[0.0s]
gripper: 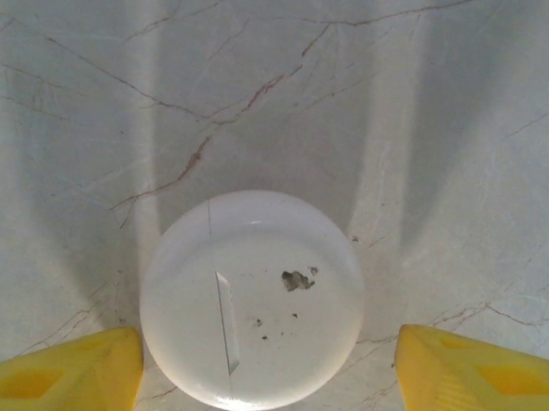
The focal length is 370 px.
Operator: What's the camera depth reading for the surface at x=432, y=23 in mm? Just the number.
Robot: 91
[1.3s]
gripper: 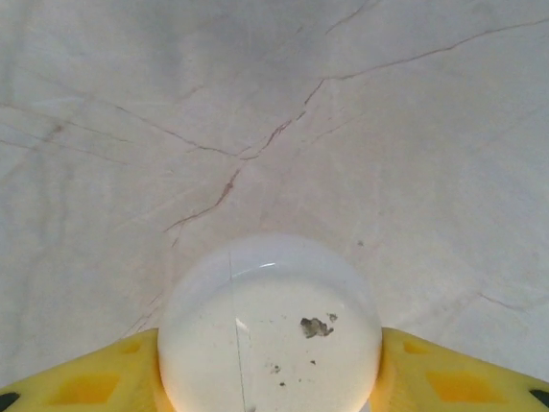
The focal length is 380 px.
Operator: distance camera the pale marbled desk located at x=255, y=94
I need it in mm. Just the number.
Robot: 118
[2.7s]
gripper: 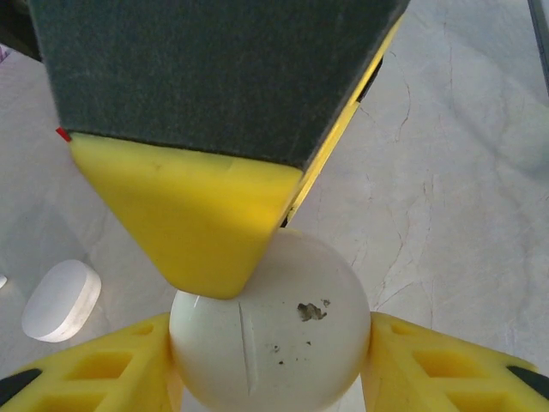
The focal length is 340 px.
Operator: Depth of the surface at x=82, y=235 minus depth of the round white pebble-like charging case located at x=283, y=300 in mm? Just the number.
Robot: 231
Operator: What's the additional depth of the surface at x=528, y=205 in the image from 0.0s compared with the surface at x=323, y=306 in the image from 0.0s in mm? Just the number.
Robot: 25
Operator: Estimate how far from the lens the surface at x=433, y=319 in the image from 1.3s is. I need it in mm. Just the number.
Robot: 122
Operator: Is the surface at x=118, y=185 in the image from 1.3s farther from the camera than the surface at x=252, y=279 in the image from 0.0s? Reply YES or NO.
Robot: YES.
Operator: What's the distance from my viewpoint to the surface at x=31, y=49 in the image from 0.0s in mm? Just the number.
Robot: 81
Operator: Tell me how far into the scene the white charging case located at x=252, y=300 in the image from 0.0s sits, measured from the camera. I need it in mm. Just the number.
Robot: 74
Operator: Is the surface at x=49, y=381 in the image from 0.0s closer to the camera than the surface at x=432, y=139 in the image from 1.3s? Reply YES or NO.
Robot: YES.
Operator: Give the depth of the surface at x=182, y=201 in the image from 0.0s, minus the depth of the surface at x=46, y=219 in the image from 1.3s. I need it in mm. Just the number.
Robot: -22
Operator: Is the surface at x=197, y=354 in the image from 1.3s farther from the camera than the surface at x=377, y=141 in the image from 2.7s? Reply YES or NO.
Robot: NO.
